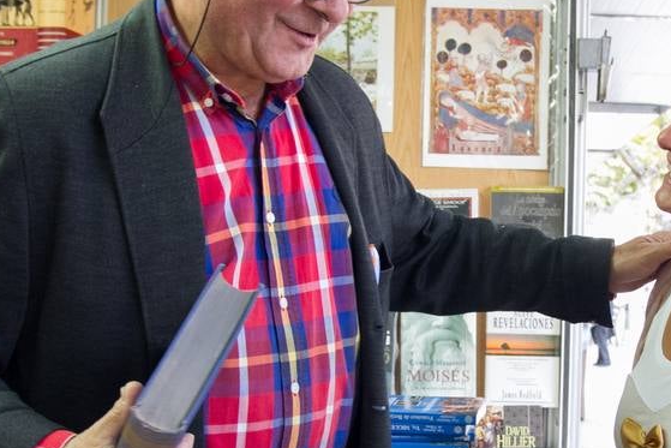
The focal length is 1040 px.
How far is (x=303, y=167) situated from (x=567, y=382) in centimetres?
148

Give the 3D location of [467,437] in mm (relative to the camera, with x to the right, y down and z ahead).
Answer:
(263, 427, 2054)

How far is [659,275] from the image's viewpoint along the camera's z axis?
2.01 m

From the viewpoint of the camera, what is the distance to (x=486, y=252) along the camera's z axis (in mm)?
2113

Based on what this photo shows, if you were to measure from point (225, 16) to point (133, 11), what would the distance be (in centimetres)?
21

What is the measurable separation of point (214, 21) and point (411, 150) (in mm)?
1431

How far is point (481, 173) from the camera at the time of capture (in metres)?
2.99

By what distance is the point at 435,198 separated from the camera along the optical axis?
2978mm

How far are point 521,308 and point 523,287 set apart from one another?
62 mm

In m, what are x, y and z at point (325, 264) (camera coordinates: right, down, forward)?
(-0.01, 0.07, 1.71)

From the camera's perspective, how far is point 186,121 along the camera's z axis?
66.1 inches

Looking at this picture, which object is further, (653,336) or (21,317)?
(653,336)

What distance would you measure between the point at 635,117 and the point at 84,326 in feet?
31.2

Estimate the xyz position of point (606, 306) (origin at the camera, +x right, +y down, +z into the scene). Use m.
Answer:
(0.53, 0.16, 2.00)

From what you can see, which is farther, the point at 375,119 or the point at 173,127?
the point at 375,119

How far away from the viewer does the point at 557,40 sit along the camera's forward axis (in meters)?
2.96

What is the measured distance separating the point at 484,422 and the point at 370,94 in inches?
38.7

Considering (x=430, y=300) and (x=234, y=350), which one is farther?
(x=430, y=300)

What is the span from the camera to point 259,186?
1.69 meters

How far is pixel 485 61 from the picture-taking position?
9.83ft

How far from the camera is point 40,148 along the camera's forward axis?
1579 millimetres
